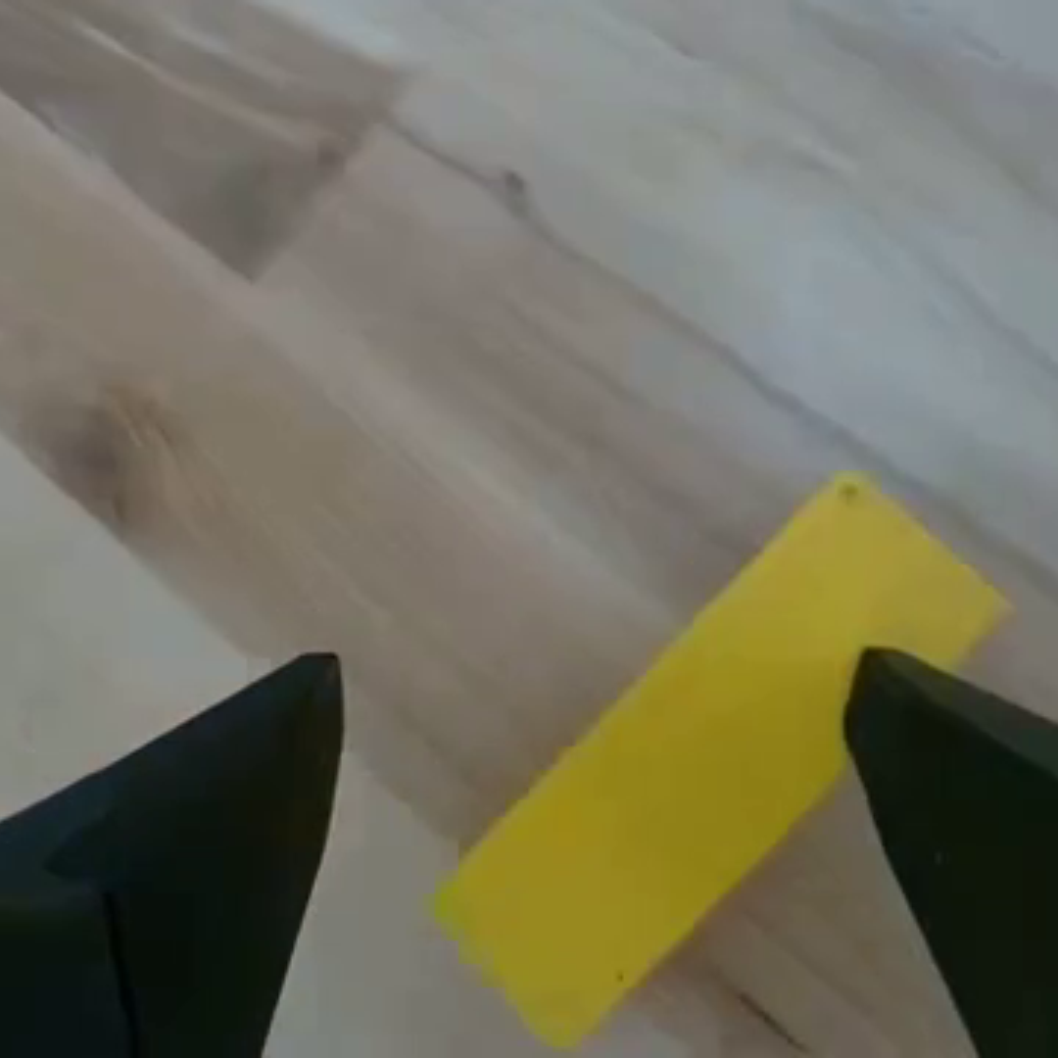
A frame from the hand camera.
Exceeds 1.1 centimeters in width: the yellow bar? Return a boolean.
true
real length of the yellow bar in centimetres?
6.4 centimeters
